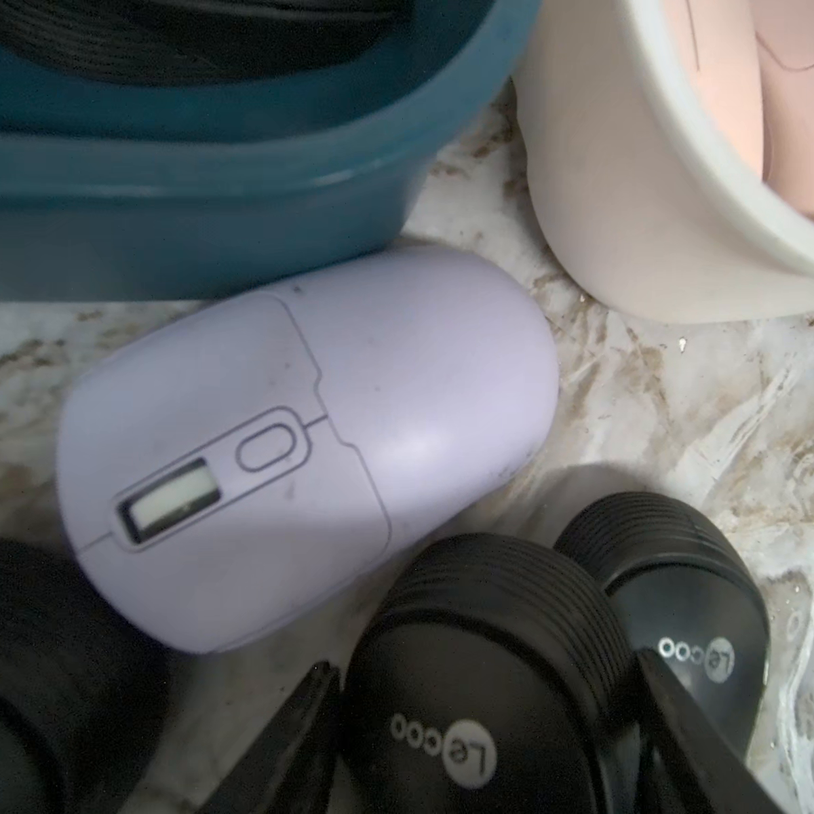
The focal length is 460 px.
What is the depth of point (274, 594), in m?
0.08
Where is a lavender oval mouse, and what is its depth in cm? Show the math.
Location: (274, 442)
Opposite edges: (226, 301), (385, 558)
Size in pixels = sqrt((385 - 226)^2 + (558 - 301)^2) = 302 px
Physical size ≈ 5.1 cm
Distance = focal length * physical size / size in pixels = 460 * 5.1 / 302 = 7.8 cm
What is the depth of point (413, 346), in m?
0.09
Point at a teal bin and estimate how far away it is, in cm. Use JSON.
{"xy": [21, 182], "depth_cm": 4.4}
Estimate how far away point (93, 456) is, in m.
0.08
